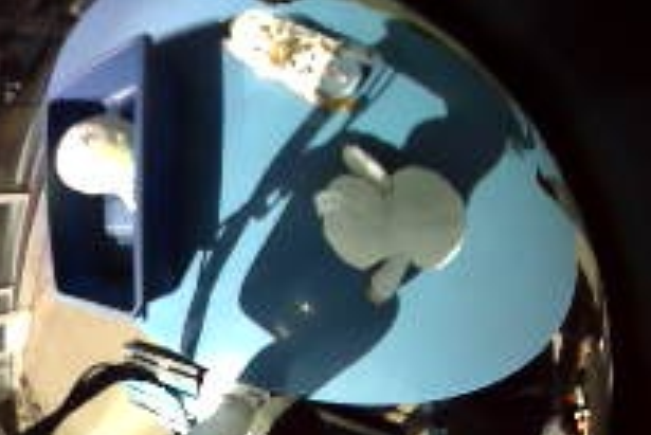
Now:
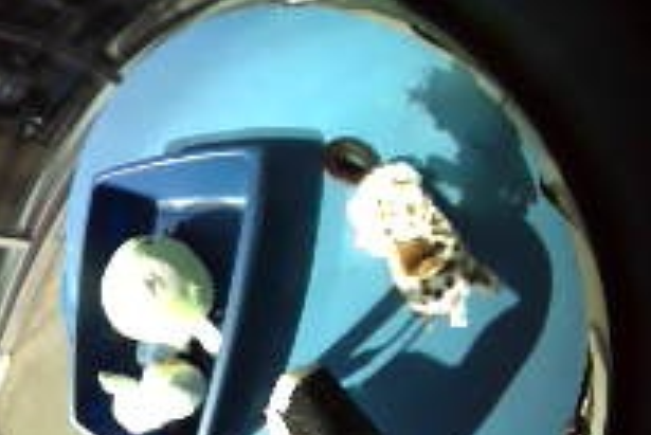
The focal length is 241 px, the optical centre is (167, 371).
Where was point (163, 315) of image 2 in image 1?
[97, 159]
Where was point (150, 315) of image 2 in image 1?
[88, 162]
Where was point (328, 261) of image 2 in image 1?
[237, 95]
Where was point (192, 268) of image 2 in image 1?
[119, 125]
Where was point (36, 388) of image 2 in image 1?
[58, 335]
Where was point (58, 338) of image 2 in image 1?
hidden
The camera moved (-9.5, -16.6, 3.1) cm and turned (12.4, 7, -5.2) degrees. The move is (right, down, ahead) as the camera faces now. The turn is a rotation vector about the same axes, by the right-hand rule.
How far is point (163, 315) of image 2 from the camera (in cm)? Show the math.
In image 1: (97, 159)
Lens distortion: too large to triangulate
Estimated depth ≈ 25.0 cm
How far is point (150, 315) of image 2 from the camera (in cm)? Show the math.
In image 1: (88, 162)
Lens distortion: too large to triangulate
Estimated depth ≈ 25.0 cm
